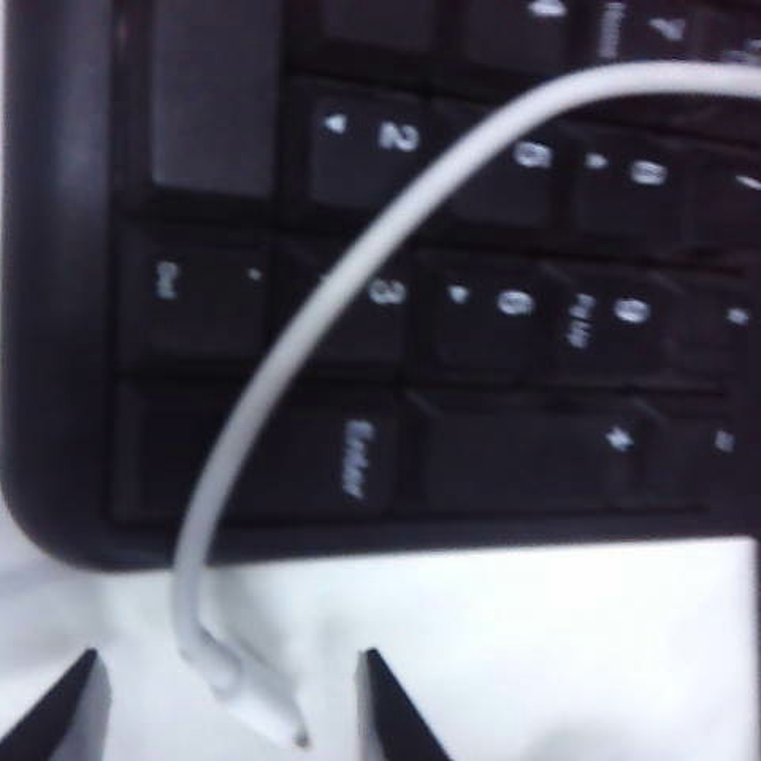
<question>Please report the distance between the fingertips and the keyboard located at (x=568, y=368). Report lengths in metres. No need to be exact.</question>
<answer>0.06 metres</answer>
